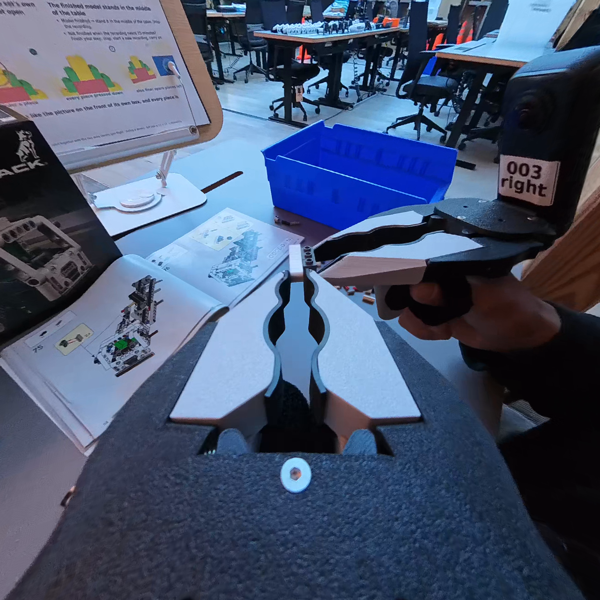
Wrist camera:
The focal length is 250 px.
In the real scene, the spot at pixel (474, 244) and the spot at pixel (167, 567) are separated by 18.6 cm, point to point.
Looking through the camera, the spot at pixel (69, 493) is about 17.0 cm away.
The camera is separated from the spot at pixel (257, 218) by 47.5 cm.
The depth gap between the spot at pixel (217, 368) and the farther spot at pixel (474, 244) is 7.5 cm.
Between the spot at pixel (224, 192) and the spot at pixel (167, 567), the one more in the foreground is the spot at pixel (167, 567).
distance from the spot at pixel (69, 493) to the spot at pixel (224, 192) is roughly 51.2 cm
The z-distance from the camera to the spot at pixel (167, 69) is 37.8 cm.
